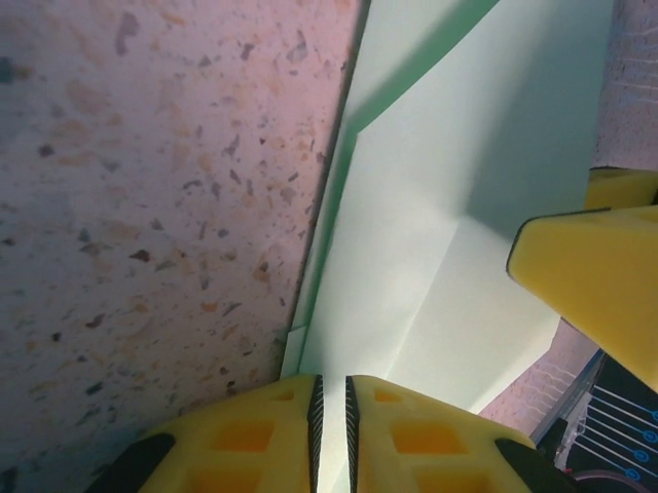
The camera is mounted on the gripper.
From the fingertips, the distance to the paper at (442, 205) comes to 0.051 m.
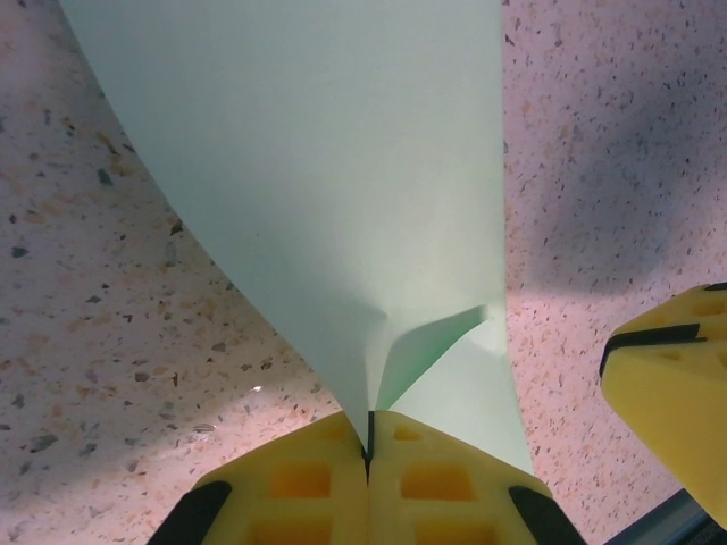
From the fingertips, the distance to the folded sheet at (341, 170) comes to 0.060 m.
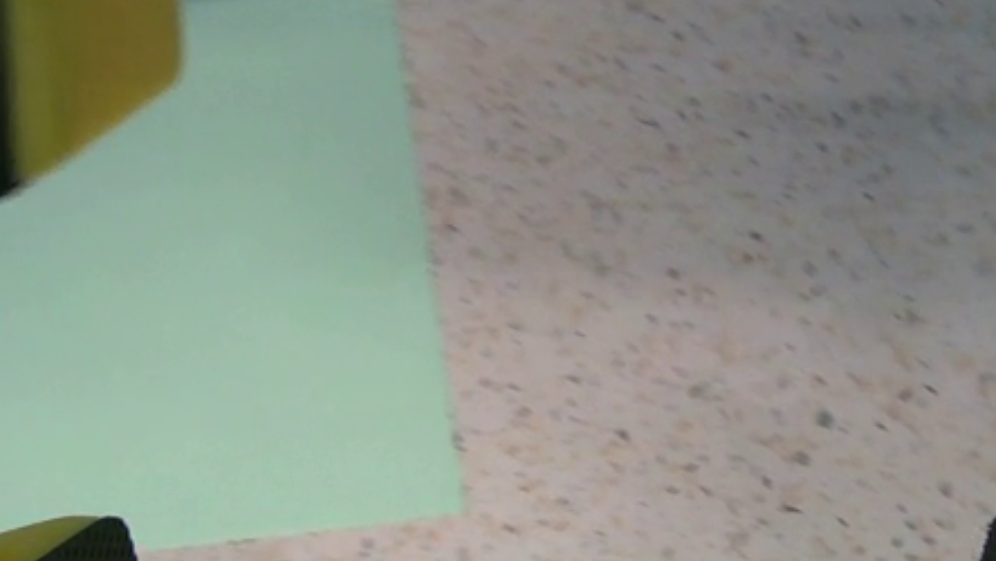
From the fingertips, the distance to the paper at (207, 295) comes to 0.192 m.
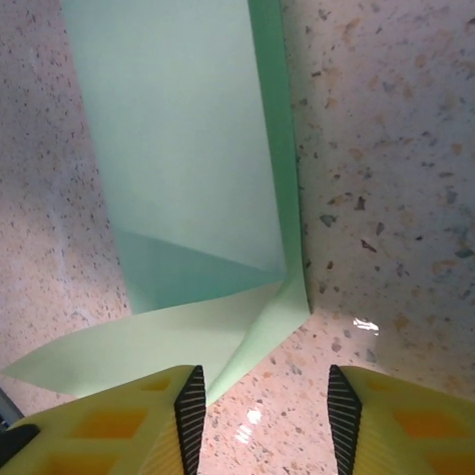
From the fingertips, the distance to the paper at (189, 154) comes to 0.073 m.
